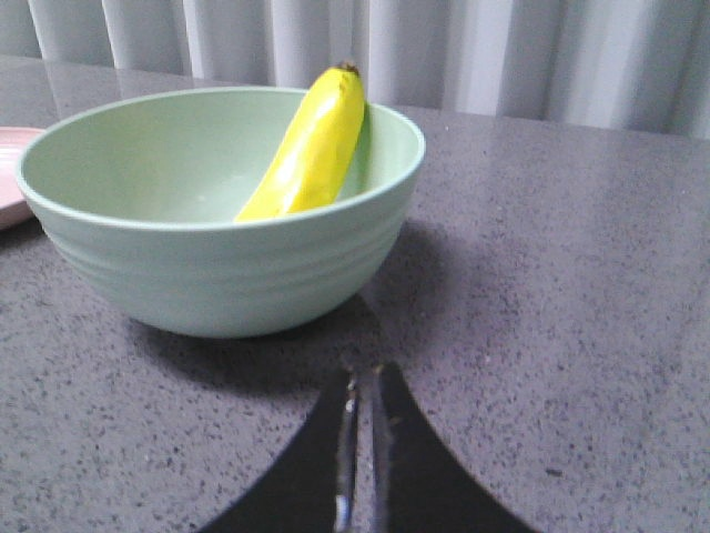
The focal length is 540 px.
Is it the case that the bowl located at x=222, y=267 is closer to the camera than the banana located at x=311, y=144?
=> yes
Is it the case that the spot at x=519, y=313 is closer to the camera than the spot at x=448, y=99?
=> yes
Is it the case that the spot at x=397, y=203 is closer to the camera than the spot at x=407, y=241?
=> yes
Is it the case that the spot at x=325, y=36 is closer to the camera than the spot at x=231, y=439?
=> no
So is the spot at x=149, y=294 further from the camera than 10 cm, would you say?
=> yes
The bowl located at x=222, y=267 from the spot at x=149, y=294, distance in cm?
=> approximately 3.8 cm
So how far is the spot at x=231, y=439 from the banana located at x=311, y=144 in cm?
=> approximately 16.3 cm
